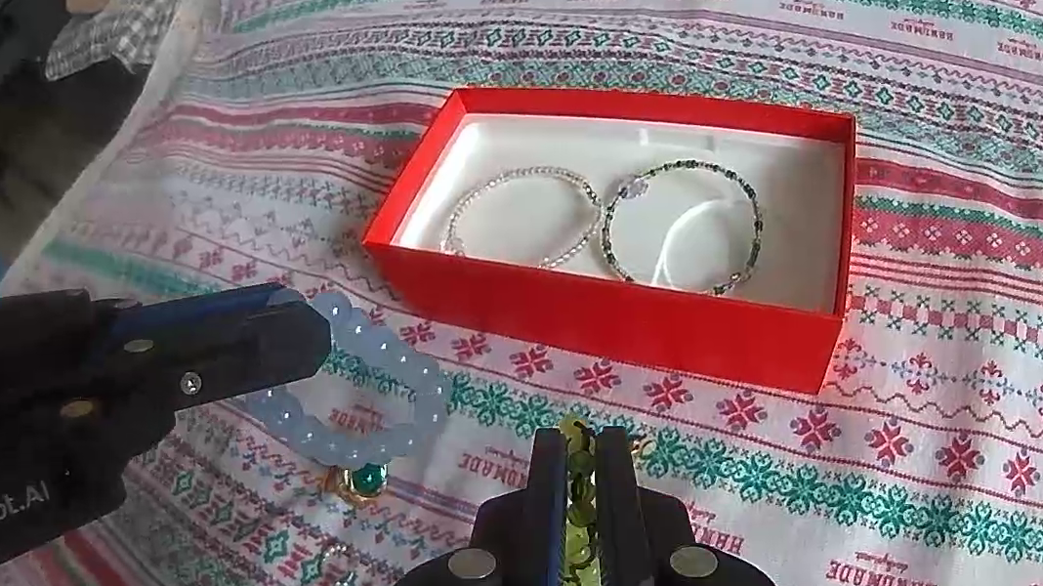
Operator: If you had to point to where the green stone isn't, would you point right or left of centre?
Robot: Right
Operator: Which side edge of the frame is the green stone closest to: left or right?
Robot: Left
